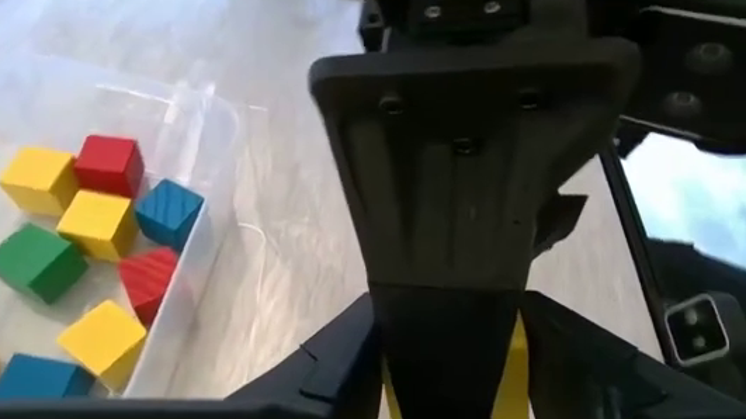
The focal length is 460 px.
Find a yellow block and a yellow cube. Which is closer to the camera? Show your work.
Yellow block: at (103, 339), depth ≈ 22.8 cm
Yellow cube: at (37, 180), depth ≈ 26.5 cm
Compare the depths: 22.8 < 26.5
Closer: yellow block
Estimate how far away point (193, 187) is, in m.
0.33
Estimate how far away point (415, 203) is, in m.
0.08
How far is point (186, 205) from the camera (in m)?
0.28
